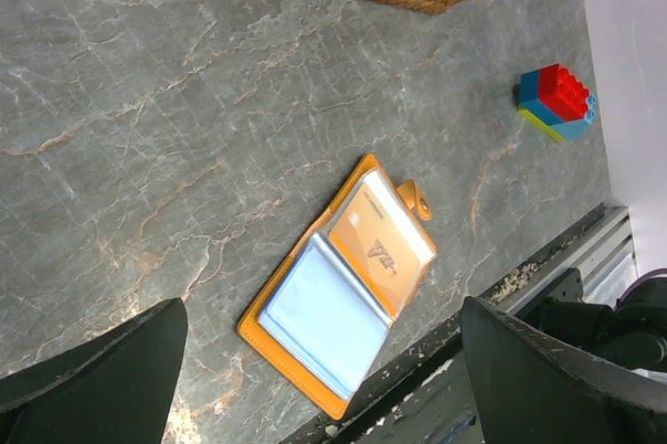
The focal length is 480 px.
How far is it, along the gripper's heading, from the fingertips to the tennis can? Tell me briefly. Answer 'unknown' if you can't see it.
unknown
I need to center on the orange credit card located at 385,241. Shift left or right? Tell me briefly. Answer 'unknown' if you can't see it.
Relative to my fingers, the orange credit card located at 385,241 is on my right.
